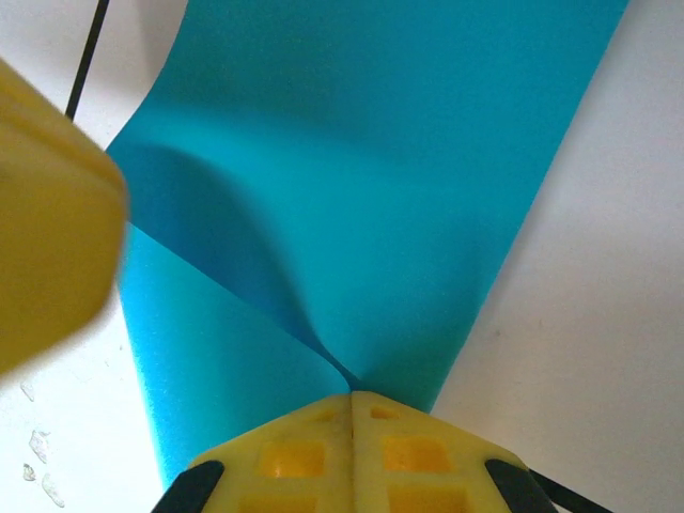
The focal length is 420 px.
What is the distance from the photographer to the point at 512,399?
0.278 ft

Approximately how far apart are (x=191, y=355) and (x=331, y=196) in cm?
5.5

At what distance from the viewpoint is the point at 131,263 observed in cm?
11.5

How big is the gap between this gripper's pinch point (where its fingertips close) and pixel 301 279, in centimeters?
3.3

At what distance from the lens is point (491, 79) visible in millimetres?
85

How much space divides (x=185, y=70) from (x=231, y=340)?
0.071m

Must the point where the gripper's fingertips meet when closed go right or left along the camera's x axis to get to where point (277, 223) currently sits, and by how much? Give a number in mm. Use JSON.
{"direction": "left", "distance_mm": 17}

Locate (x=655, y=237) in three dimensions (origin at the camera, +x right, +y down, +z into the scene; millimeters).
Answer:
(58, -4, 77)

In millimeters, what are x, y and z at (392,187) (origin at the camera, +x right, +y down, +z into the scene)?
(11, -16, 92)

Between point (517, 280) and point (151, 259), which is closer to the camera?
point (517, 280)

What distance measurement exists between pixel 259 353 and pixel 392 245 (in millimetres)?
41

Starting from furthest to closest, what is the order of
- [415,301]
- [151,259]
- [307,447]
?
[151,259], [415,301], [307,447]

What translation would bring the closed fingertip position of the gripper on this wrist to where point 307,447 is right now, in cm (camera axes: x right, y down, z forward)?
(-0.8, -0.3, -2.3)

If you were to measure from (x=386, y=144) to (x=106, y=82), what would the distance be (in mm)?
85

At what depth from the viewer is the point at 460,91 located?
8.7cm

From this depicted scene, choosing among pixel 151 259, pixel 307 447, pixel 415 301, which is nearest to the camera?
pixel 307 447

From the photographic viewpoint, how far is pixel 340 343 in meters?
0.095

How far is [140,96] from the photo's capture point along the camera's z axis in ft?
0.377

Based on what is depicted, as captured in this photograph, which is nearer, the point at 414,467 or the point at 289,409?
the point at 414,467

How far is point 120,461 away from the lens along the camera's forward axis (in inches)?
4.61

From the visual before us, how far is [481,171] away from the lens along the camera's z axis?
86mm

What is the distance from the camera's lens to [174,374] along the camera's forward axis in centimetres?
11.0

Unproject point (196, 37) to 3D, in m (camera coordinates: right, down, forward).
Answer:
(-0.038, -0.058, 0.109)

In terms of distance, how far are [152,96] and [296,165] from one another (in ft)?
0.160

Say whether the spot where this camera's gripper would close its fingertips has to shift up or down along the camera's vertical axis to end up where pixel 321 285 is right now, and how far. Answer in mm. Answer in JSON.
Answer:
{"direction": "up", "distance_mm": 29}

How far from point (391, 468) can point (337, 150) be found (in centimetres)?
6.6

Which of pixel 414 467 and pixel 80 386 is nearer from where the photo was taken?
pixel 414 467
